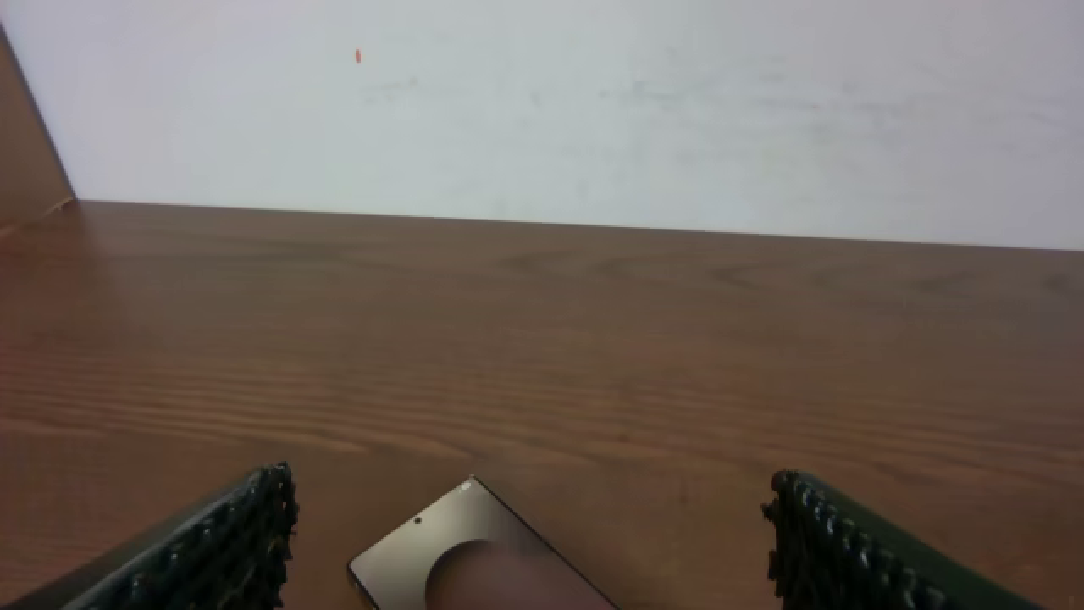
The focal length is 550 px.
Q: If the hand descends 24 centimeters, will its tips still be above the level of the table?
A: nope
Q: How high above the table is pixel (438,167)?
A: It's 6.1 centimeters up.
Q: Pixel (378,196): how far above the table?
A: It's 2.5 centimeters up.
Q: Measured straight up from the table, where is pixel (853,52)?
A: Its height is 19.3 centimeters.
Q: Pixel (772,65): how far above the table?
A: It's 17.8 centimeters up.
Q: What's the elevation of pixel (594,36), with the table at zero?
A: Its height is 19.4 centimeters.
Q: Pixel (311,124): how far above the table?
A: It's 9.9 centimeters up.
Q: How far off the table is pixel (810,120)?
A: Its height is 12.8 centimeters.
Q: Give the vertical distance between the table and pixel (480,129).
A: Its height is 10.2 centimeters.
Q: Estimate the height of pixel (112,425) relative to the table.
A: It's 0.0 centimeters up.
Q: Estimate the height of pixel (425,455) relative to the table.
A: It's 0.0 centimeters up.
